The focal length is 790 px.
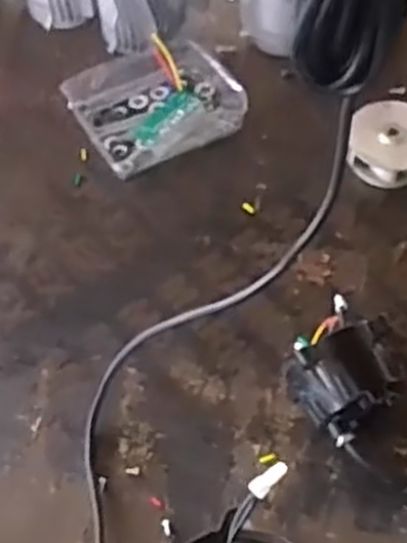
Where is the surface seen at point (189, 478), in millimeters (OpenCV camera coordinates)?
(-13, 182, 682)

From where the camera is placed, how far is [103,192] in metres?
0.864

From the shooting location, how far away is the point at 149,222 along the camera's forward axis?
0.838m

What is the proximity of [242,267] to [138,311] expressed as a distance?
0.116 meters

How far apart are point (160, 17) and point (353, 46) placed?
538 millimetres

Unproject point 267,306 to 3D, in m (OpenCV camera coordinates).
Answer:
(0.063, 0.035, 0.782)

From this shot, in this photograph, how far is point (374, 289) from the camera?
0.784 meters

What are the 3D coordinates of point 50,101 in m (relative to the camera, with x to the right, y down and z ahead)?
(-0.175, -0.193, 0.952)

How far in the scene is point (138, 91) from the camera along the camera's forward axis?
3.073ft

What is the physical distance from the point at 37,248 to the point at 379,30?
48.6cm

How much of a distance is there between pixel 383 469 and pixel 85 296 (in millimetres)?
334

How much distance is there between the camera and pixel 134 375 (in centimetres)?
73.8

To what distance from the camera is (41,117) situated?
93.1 centimetres

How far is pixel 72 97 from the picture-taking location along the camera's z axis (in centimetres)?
92.3

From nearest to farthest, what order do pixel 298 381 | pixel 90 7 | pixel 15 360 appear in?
pixel 298 381 → pixel 15 360 → pixel 90 7

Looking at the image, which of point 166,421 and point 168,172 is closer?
point 166,421

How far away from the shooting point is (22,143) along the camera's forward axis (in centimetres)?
91.2

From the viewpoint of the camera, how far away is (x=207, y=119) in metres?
0.900

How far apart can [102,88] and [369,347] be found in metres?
0.460

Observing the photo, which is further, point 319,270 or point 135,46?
point 135,46

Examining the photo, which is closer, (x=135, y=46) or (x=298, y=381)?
(x=298, y=381)

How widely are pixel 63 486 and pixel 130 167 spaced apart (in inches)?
13.96

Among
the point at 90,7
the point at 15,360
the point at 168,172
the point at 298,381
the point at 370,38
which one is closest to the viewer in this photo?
the point at 370,38
